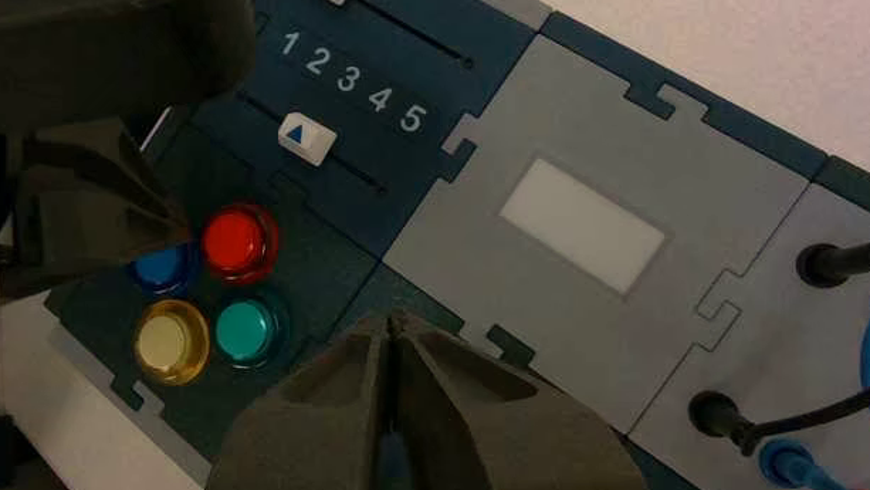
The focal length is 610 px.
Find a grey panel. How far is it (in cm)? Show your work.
Pixel: (593, 208)
Opposite edges: (525, 341), (673, 91)
Size in the image = √((673 - 525)² + (341 - 91)²) = 291 px
Physical size ≈ 9.6 cm
Distance from the camera = focal length · physical size / size in the image = 610 · 9.6 / 291 = 20.1 cm
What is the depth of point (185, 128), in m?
0.244
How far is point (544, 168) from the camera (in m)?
0.206
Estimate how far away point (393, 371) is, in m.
0.127
